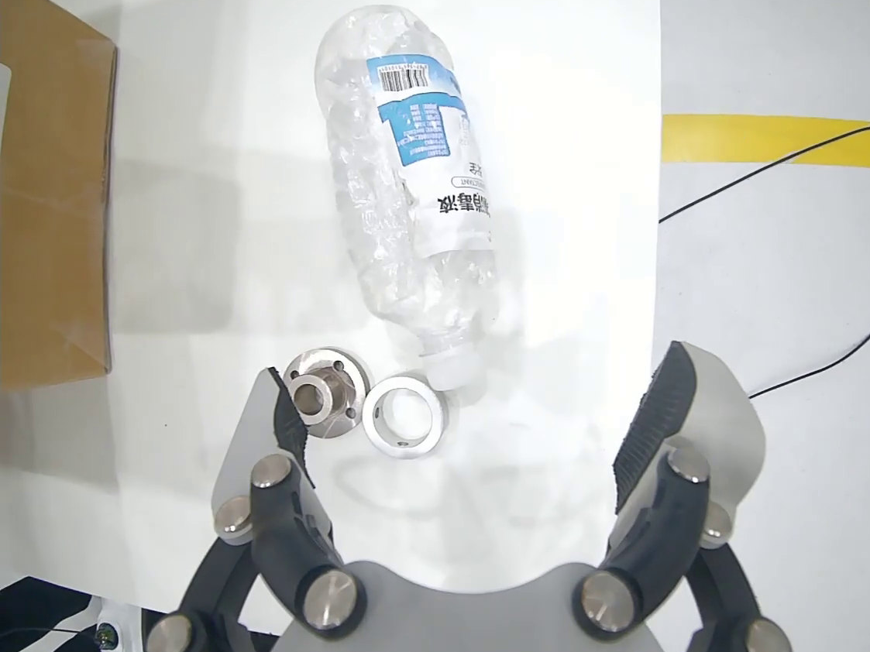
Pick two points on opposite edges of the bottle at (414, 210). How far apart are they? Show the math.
Actual size ≈ 19.2 cm
Endpoints: (376, 6), (448, 390)
Apparent size = √((448 − 376)² + (390 − 6)²) = 391 px
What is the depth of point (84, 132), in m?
0.23
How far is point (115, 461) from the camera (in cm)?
26.4
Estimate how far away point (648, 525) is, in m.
0.07
